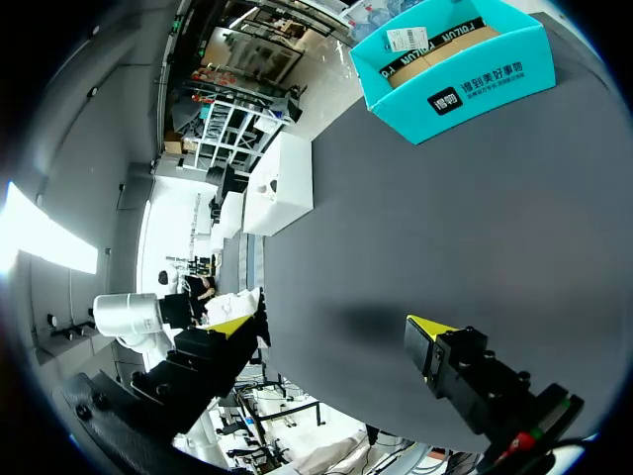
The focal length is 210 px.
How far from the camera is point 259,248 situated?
110.9 cm

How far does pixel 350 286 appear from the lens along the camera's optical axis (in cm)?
53.0

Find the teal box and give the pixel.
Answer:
[455,60]

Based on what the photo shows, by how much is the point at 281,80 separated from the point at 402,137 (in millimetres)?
5428

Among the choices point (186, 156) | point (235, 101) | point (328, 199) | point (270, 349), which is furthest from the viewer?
point (186, 156)

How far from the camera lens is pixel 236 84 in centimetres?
231.4

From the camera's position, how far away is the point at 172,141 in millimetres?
3103

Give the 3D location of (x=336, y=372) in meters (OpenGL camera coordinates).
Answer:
(0.016, -0.380, -0.528)

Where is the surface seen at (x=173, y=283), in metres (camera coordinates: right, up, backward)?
(-1.305, -0.331, -1.332)

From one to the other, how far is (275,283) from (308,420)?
2.26m

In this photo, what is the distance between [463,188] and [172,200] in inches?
208.92

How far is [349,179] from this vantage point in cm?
57.2

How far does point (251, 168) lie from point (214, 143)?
117.9cm

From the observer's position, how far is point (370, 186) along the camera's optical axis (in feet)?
1.67

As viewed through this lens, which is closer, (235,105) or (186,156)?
(235,105)

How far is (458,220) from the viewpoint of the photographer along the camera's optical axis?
32.4 centimetres

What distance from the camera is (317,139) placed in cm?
74.1

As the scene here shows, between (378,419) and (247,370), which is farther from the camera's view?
(247,370)
